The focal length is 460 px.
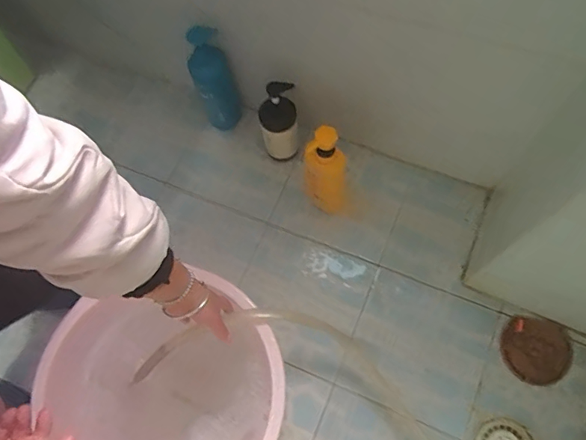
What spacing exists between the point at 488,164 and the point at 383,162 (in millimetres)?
207

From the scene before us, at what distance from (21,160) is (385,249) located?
71.8cm

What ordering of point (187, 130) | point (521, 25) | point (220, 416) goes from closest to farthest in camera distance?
point (521, 25) < point (220, 416) < point (187, 130)

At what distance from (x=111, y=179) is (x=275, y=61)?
20.99 inches

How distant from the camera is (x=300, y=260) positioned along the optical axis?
0.932 metres

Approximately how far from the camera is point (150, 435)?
76.3 centimetres

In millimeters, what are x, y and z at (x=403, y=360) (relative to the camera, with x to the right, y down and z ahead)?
(208, 263, 850)

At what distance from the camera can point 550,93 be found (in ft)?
2.298

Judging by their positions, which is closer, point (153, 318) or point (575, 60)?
point (575, 60)

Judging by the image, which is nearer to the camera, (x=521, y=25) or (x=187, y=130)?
(x=521, y=25)

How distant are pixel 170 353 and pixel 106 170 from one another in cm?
49.5

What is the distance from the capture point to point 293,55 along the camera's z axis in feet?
2.669

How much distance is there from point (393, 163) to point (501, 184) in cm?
21.6

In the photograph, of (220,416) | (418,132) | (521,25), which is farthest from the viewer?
(418,132)

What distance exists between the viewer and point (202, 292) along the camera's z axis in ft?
2.019

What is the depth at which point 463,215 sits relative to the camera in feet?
3.061

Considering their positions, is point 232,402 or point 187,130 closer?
point 232,402

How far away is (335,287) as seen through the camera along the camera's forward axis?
911 mm

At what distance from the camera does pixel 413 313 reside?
0.880 m

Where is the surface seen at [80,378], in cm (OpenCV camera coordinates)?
(-37.0, 27.5, 78.6)

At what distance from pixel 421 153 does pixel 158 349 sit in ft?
2.101

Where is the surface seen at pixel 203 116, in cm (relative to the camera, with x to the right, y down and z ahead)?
(-20.3, -23.5, 104.3)

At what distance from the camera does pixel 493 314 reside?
0.862 m
